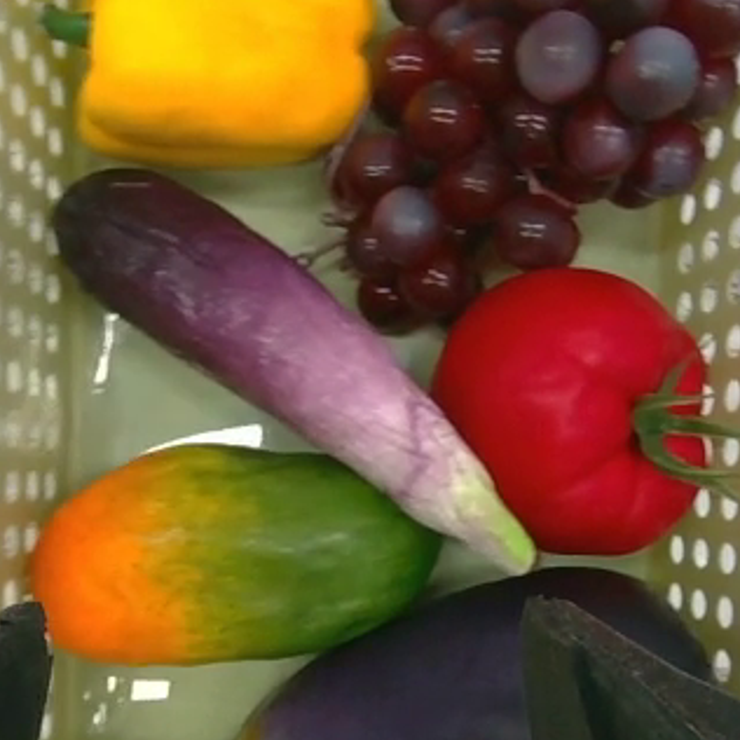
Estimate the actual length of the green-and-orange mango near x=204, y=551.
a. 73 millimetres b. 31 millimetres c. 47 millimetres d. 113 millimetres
d
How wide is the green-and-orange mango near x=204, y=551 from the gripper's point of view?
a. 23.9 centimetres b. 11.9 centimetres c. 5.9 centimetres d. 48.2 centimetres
c
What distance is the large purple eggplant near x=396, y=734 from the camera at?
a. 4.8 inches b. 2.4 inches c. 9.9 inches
c
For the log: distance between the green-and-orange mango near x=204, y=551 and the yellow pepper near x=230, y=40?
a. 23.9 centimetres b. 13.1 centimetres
b
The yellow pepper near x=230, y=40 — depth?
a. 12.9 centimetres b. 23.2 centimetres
b
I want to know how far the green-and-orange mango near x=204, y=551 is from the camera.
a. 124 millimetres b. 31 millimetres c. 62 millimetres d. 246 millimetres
d
